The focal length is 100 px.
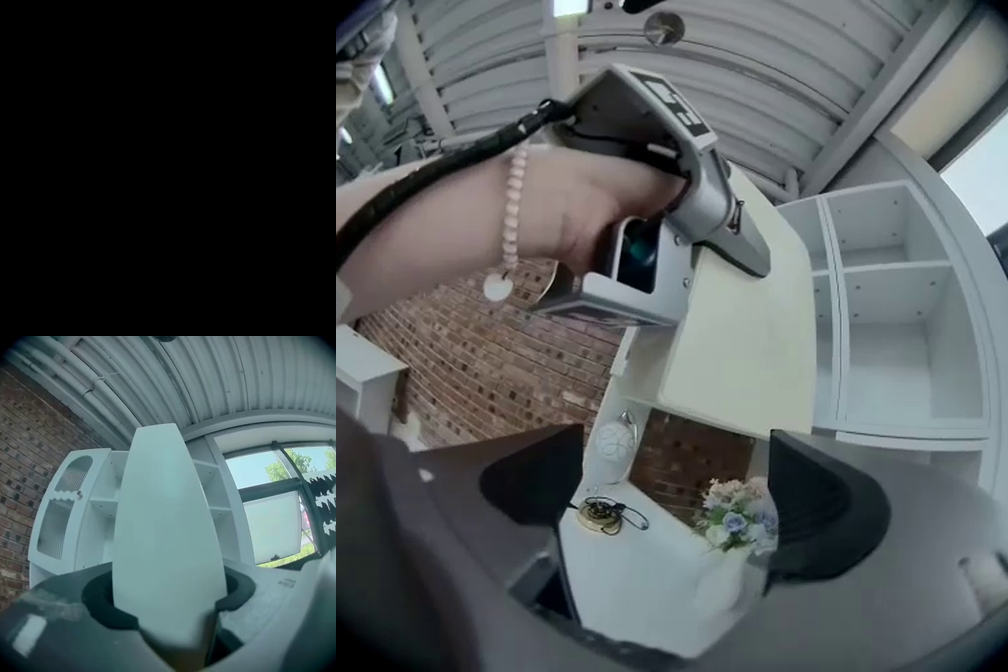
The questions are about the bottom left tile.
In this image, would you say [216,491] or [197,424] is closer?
[216,491]

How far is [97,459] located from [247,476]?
1443mm

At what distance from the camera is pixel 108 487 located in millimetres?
523

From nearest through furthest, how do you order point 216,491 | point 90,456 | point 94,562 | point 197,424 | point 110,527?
point 94,562, point 90,456, point 110,527, point 216,491, point 197,424

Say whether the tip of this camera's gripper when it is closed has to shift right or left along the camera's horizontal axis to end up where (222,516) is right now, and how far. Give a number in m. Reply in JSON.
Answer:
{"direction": "right", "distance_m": 0.301}

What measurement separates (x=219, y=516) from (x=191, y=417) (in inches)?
52.96

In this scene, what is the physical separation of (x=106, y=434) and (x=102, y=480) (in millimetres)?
891

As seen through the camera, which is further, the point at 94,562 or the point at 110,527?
the point at 110,527

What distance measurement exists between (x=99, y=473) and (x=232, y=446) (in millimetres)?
1482

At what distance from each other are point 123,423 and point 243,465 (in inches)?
58.84

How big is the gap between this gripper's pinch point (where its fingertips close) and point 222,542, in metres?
0.52

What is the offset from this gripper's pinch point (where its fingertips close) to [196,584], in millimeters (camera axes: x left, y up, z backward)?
(-14, 1, 56)

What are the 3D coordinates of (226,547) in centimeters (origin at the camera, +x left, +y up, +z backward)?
(-31.2, -22.8, -45.8)

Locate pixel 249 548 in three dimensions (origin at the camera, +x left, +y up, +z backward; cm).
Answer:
(-54.1, -29.6, -51.4)

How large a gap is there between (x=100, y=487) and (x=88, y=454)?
0.23m

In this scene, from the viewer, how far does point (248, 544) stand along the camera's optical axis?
0.53 meters

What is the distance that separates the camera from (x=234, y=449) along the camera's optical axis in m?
1.10

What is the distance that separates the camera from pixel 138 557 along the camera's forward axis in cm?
6.3

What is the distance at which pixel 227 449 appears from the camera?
112.8 cm

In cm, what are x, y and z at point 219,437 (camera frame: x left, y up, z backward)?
(-62.3, 80.3, -98.9)

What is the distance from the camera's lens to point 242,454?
42.11 inches

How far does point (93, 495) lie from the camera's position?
1.212 feet

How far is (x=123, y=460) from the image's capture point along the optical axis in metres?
0.53

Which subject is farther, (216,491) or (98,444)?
(98,444)

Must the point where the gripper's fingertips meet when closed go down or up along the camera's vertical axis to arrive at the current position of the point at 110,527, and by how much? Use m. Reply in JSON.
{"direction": "down", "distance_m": 0.085}

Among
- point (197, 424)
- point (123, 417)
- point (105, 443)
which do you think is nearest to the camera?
point (123, 417)

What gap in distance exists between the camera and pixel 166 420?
1.10 meters
